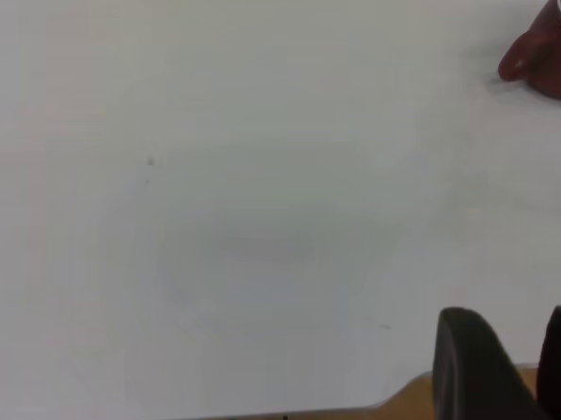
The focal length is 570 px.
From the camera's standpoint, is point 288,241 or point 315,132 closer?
point 288,241

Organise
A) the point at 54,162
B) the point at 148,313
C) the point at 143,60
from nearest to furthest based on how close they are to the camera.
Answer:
the point at 148,313, the point at 54,162, the point at 143,60

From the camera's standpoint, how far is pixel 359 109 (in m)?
0.566

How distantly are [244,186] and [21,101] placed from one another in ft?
0.780

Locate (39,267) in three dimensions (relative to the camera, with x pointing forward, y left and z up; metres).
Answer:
(0.502, 0.206, -0.049)

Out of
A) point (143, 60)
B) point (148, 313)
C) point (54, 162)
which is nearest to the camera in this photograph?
point (148, 313)

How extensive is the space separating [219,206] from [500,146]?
0.272m

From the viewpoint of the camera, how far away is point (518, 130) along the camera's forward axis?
0.556 m

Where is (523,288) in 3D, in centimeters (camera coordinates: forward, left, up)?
(48.9, -20.7, -6.7)

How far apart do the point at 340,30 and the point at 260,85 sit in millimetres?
108

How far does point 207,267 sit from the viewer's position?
0.500m

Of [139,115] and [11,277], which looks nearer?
[11,277]

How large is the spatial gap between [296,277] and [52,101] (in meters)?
0.298

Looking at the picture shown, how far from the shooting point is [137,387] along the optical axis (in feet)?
1.504

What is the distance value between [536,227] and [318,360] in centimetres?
22.9

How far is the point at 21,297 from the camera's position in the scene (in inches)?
19.31

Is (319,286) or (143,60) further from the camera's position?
(143,60)

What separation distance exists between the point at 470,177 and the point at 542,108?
0.362 feet

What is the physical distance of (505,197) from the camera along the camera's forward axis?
0.525 m

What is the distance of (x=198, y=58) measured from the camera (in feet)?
1.947

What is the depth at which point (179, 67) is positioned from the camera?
0.589 meters

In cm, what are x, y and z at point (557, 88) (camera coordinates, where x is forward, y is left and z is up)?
(56.0, -26.9, 11.8)

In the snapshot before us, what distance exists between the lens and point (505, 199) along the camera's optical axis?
52.5 cm
